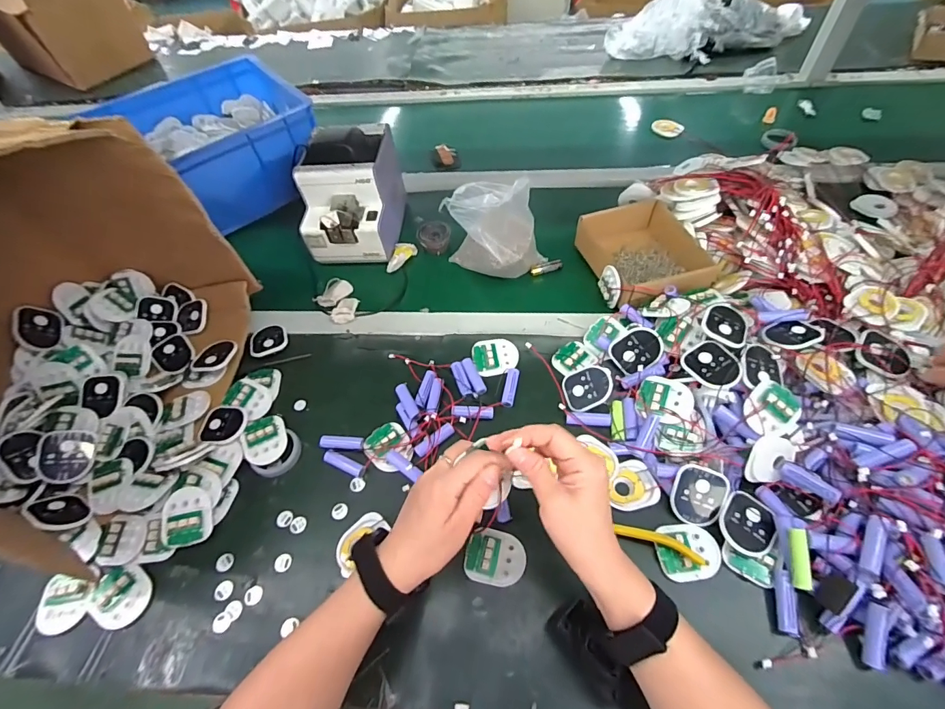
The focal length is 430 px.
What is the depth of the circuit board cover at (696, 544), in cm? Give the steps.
Endpoints: (655, 553), (721, 553)
Real size ≈ 6.4 cm
Apparent size = 721 - 655 = 66 px
Distance from the camera = focal length * real size / apparent size = 430 * 6.4 / 66 = 41.7 cm
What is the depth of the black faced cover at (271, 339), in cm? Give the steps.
Endpoints: (249, 342), (288, 342)
Real size ≈ 5.6 cm
Apparent size = 288 - 249 = 39 px
Distance from the camera = focal length * real size / apparent size = 430 * 5.6 / 39 = 61.7 cm
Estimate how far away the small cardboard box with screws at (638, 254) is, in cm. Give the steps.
Endpoints: (599, 290), (715, 261)
Real size ≈ 17.4 cm
Apparent size = sqrt((715 - 599)^2 + (290 - 261)^2) = 120 px
Distance from the camera = focal length * real size / apparent size = 430 * 17.4 / 120 = 62.3 cm
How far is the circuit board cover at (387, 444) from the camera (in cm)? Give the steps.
Endpoints: (371, 462), (405, 431)
Real size ≈ 5.5 cm
Apparent size = sqrt((405 - 371)^2 + (462 - 431)^2) = 46 px
Distance from the camera = focal length * real size / apparent size = 430 * 5.5 / 46 = 51.4 cm
